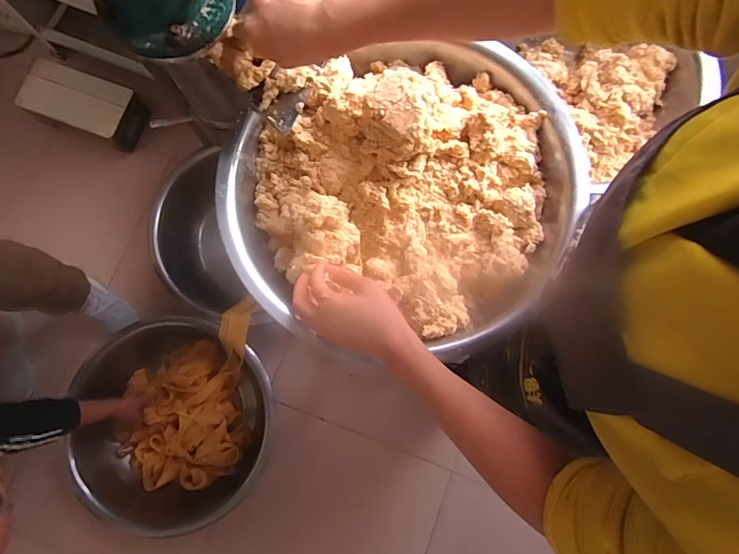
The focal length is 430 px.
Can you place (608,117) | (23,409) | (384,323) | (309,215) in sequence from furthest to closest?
(23,409), (608,117), (309,215), (384,323)

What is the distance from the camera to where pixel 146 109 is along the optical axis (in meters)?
1.421

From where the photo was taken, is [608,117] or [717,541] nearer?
[717,541]

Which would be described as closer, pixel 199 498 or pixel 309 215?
pixel 309 215

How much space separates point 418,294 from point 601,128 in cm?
48.6

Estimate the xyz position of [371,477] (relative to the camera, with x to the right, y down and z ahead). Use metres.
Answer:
(0.006, 0.811, 1.716)

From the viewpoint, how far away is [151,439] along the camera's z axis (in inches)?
47.53

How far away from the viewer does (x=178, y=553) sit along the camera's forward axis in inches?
49.46

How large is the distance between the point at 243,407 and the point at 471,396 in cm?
105.1

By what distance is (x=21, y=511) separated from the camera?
1.181 m

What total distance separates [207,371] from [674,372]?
1242 millimetres

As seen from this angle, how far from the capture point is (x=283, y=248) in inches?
22.07

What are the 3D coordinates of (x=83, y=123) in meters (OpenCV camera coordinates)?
(-0.885, -0.477, 1.317)

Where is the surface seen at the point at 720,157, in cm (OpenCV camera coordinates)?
(16.8, -5.7, 20.4)

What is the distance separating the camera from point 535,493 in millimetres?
347

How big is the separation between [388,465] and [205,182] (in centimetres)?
130.4

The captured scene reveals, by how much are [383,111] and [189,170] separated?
90.7 centimetres

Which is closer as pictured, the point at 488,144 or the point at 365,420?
the point at 488,144

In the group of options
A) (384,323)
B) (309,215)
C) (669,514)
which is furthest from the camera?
(309,215)

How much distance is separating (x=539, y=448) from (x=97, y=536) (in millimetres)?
1399

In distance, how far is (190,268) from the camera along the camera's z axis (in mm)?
1221

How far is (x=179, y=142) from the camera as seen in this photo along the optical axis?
59.35 inches

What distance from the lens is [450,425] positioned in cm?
37.8
